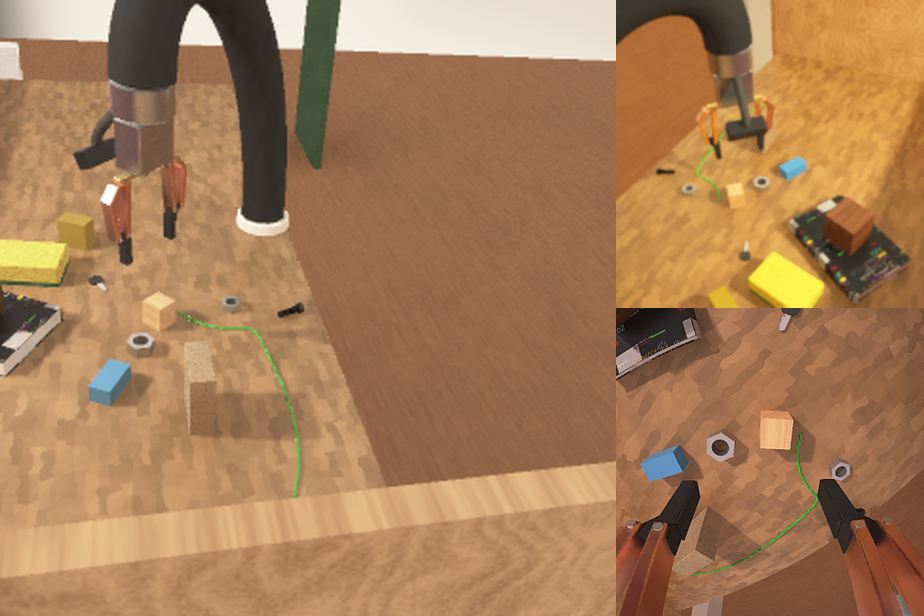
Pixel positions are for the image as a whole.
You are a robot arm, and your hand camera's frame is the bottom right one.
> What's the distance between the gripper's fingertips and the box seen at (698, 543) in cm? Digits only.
15.3
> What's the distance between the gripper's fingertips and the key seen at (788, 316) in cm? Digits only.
18.3
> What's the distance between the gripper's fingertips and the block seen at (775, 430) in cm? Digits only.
9.5
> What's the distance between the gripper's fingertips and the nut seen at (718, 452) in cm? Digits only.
13.4
